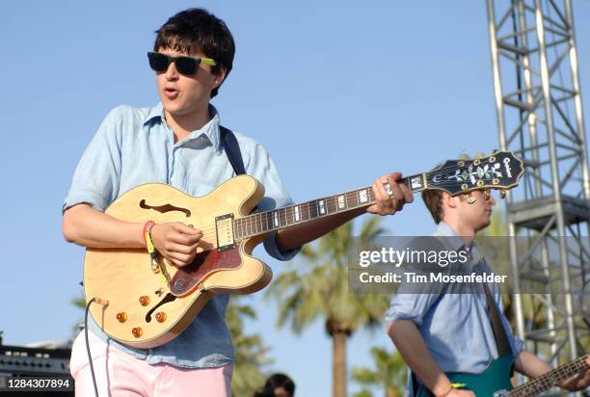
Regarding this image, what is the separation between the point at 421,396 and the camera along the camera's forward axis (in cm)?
526

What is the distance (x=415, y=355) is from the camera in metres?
5.10

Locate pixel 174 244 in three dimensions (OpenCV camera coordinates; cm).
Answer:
(-44, 17, 384)

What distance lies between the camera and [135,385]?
3658 millimetres

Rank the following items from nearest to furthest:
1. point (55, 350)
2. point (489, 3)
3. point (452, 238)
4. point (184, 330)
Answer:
1. point (184, 330)
2. point (452, 238)
3. point (55, 350)
4. point (489, 3)

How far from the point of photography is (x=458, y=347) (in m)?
5.31

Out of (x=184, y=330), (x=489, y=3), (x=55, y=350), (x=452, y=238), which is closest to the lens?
(x=184, y=330)

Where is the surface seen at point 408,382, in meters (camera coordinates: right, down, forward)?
(0.60, 0.97, 5.50)

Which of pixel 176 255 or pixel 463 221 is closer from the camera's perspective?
pixel 176 255

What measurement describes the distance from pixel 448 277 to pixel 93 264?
6.74 feet

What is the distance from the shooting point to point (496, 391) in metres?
5.25

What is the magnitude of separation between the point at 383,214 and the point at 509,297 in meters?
18.2

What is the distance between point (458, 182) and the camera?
156 inches

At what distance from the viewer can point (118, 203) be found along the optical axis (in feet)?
13.3

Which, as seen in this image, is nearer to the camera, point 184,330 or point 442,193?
point 184,330

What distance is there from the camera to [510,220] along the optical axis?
50.1 ft

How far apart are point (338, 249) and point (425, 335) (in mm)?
23599

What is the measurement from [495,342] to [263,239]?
1.88 m

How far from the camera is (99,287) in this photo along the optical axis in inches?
157

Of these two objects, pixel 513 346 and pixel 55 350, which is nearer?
pixel 513 346

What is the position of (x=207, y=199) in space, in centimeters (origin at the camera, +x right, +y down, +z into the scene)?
(-34, 1, 402)

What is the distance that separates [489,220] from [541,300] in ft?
32.0

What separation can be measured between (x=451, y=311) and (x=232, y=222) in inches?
71.2
